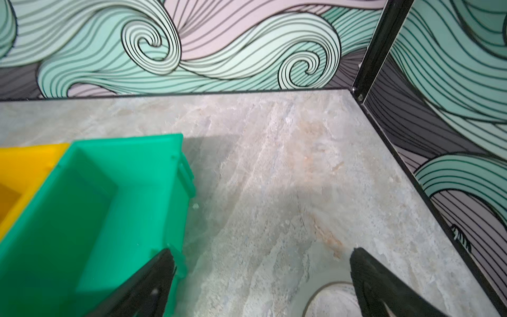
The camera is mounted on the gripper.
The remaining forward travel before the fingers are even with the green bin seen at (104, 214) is 0.105 m.
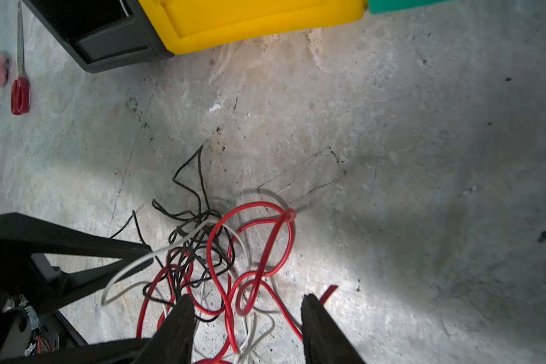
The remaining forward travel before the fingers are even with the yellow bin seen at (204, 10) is 0.089 m.
